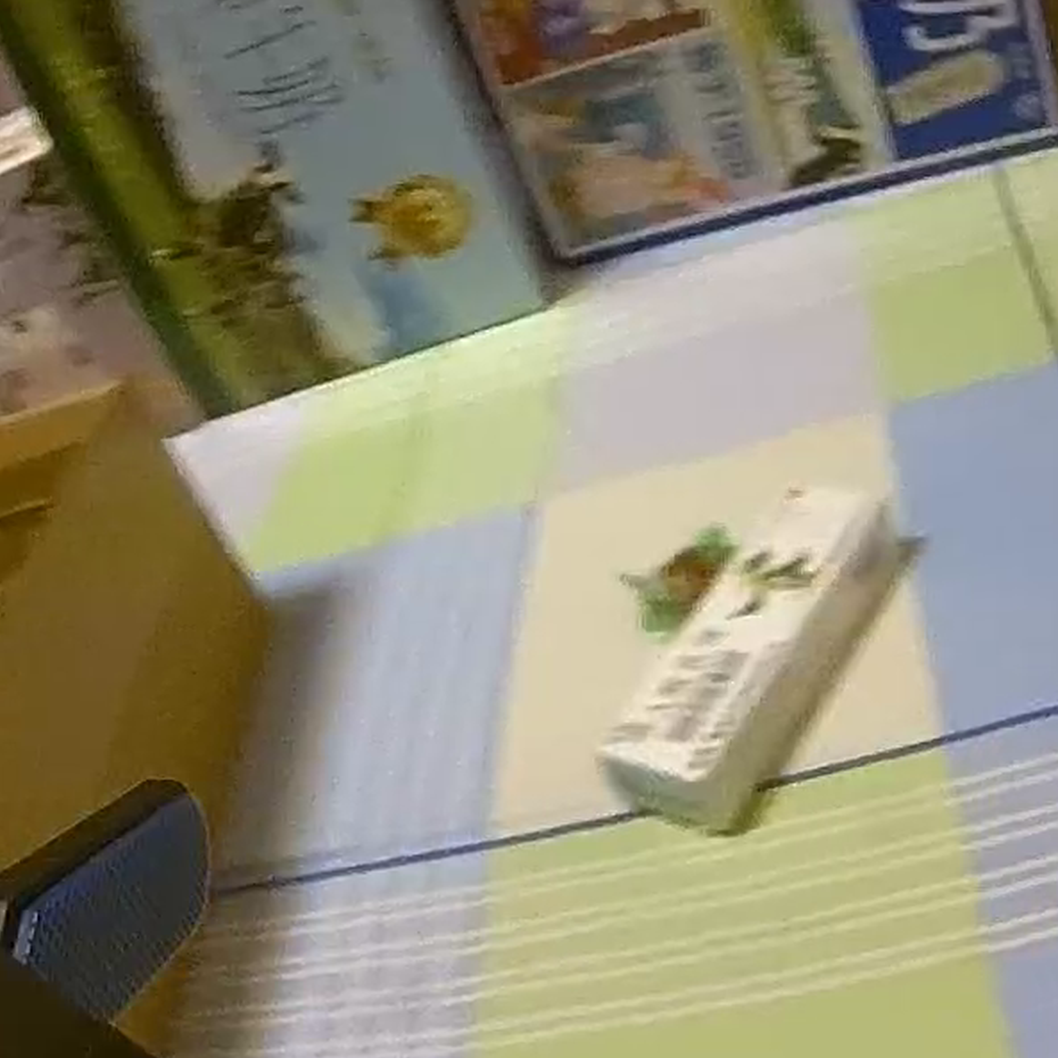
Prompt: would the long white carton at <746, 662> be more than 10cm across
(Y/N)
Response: N

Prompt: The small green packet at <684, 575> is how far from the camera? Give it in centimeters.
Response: I'd say 46.9cm.

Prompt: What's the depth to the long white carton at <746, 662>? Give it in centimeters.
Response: Maybe 40.4cm.

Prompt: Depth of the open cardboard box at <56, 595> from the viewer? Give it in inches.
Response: It's roughly 15.7in from the lens.

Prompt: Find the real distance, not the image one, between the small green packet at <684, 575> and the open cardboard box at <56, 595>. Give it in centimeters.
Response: My estimate is 21.5cm.

